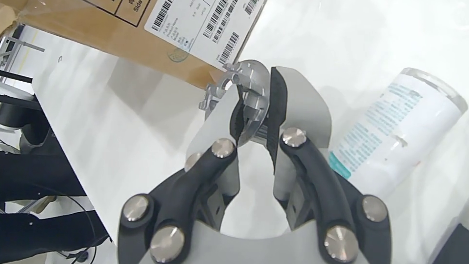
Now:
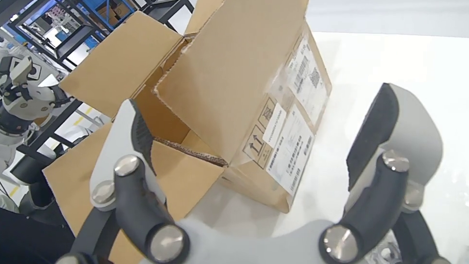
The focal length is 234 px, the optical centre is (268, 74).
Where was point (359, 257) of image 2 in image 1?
on the gripper
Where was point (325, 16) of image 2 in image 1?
out of view
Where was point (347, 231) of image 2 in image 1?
on the gripper
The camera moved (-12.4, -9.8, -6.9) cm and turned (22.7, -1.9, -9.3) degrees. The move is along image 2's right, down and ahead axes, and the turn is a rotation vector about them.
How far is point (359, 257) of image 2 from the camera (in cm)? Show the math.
Match in image 1: it moves with the camera, so can't triangulate
Estimated depth ≈ 5.7 cm
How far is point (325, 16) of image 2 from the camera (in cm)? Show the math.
Match in image 1: out of view, so can't triangulate
Estimated depth ≈ 178.0 cm
